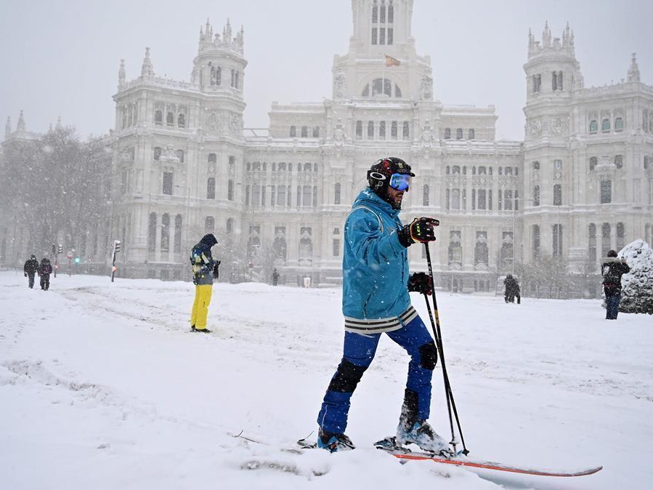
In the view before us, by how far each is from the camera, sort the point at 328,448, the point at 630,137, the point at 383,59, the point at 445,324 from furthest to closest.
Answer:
1. the point at 383,59
2. the point at 630,137
3. the point at 445,324
4. the point at 328,448

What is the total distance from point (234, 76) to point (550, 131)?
34.5 m

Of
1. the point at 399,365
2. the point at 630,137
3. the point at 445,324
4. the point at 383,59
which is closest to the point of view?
the point at 399,365

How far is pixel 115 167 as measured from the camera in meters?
56.3

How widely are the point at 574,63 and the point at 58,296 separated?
5462 centimetres

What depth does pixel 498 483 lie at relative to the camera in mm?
3131

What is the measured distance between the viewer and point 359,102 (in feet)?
194

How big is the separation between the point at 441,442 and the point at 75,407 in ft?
9.89

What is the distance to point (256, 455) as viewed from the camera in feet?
10.5

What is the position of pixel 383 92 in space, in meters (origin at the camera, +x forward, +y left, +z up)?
(62.76, -6.83, 18.26)

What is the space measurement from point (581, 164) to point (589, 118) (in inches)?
191

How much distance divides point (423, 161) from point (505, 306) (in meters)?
40.4

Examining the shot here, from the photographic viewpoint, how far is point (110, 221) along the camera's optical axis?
5640 cm

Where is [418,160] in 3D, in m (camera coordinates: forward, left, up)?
(56.33, -9.99, 9.14)

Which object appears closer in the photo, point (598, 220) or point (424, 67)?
point (598, 220)

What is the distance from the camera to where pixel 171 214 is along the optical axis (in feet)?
178

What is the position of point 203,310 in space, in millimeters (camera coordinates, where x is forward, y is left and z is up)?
(10097, 2328, -1237)

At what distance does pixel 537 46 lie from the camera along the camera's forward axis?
55.0m

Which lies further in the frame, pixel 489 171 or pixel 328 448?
pixel 489 171

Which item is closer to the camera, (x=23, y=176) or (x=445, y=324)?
(x=445, y=324)

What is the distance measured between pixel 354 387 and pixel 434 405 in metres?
1.87

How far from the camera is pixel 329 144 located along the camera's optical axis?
57197 millimetres

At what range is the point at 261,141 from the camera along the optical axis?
60.8 m
